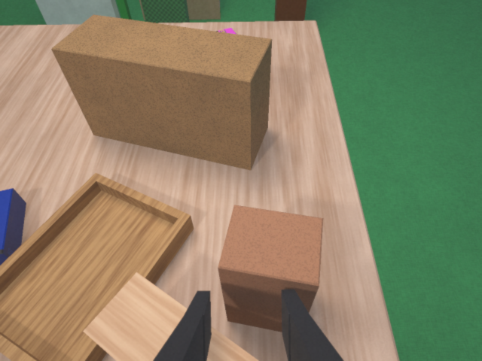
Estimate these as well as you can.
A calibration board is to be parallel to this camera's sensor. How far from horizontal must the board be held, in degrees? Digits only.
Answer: 39
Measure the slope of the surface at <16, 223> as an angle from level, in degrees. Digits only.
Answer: 90
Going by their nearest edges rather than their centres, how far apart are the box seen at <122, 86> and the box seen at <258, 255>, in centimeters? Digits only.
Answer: 10
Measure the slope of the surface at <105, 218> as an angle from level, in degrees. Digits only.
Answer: 0
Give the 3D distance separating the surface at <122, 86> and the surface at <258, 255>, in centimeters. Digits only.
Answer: 20
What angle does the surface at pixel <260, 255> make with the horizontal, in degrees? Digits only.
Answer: 0
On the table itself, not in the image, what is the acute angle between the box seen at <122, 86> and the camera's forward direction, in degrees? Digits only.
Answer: 70
